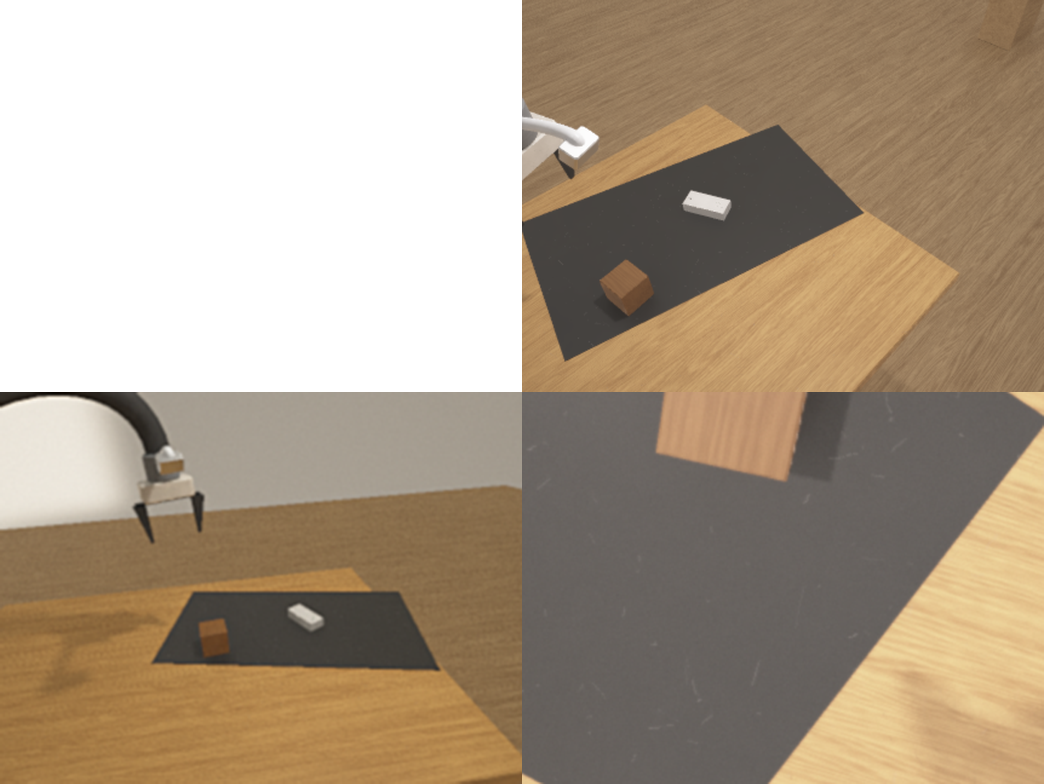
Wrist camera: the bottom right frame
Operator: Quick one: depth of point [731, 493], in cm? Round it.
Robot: ~43 centimetres
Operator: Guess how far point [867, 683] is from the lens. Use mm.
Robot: ~472 millimetres
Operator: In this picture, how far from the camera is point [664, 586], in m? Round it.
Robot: ~0.46 metres
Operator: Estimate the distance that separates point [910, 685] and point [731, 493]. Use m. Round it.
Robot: ~0.15 metres
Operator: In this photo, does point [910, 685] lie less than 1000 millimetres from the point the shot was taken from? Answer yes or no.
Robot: yes
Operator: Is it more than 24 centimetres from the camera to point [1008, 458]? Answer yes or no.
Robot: yes
